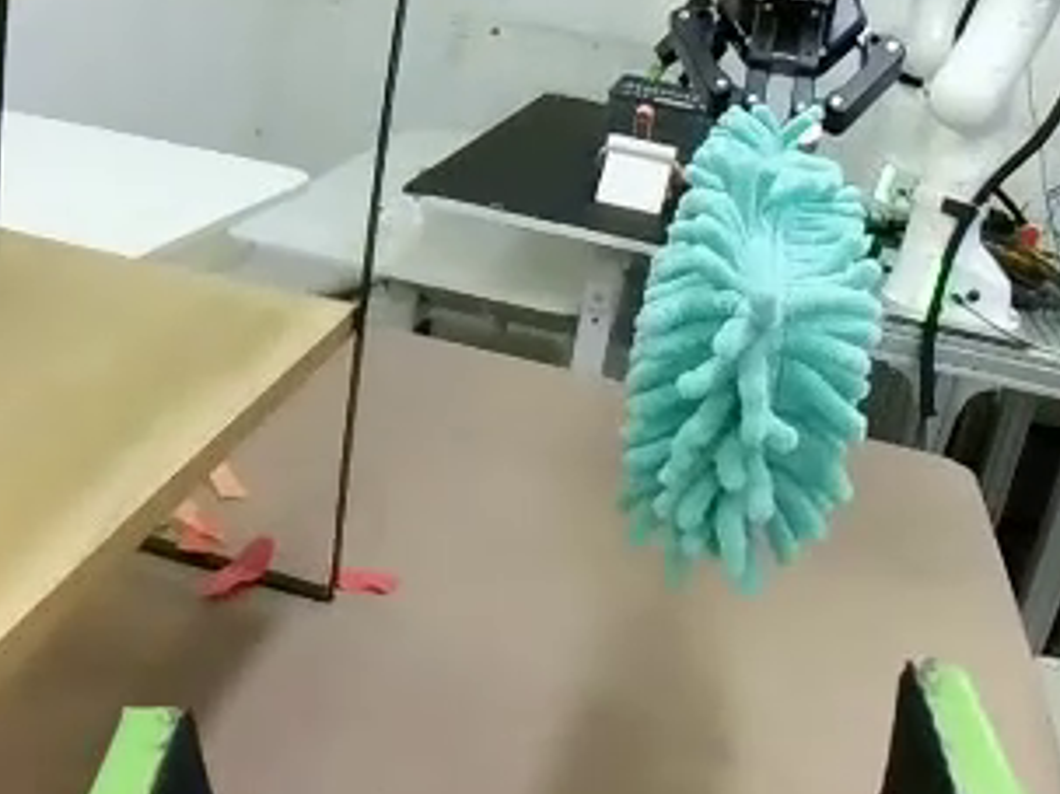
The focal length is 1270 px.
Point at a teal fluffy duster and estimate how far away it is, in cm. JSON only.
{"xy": [764, 313], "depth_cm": 30.5}
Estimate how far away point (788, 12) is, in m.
0.66
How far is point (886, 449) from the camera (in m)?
0.94
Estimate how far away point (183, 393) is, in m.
0.47
